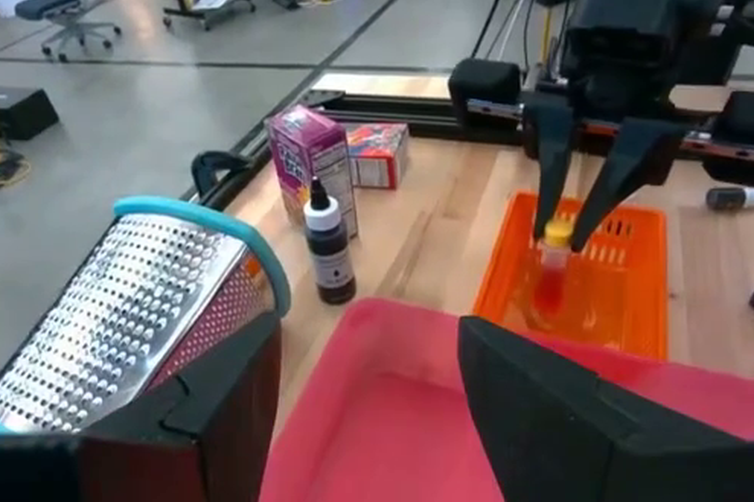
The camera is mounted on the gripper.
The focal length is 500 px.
The TCP must translate sideways to align with the orange tray at (x=637, y=266), by 23 cm right.
Only counting the approach direction, the orange tray at (x=637, y=266) is forward of the fingertip plane by 26 cm.
